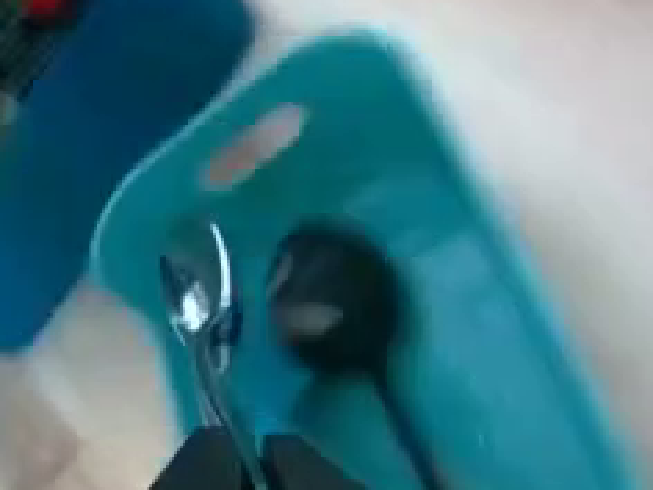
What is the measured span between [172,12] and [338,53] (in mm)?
92

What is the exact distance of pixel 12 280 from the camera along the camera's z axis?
317 millimetres

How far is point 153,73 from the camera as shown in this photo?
1.013ft

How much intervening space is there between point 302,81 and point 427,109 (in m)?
0.042

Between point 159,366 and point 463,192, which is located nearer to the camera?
point 463,192

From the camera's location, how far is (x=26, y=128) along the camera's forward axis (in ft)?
0.937

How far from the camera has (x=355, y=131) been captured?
256mm

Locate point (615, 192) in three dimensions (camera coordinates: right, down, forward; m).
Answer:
(0.071, -0.013, 0.244)

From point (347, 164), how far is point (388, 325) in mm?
50

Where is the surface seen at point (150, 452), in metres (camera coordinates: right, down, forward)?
(-0.058, 0.069, 0.290)

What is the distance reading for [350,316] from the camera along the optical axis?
0.244 meters

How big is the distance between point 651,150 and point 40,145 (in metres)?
0.182

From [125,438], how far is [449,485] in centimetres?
11.9

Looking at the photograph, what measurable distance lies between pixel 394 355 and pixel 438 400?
0.018m

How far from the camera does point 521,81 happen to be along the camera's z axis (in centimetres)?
27.0

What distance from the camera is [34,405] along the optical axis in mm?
328

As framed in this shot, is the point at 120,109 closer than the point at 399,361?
No

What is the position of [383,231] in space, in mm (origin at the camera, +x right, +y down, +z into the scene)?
(15, -4, 269)

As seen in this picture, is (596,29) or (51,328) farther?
(51,328)

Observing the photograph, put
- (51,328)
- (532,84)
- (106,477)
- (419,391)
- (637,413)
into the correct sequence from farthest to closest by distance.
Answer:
(51,328)
(106,477)
(532,84)
(419,391)
(637,413)

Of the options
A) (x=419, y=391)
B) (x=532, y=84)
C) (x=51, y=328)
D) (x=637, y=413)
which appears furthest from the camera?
(x=51, y=328)

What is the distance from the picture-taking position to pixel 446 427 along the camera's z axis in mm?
238

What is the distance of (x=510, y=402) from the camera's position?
0.762ft
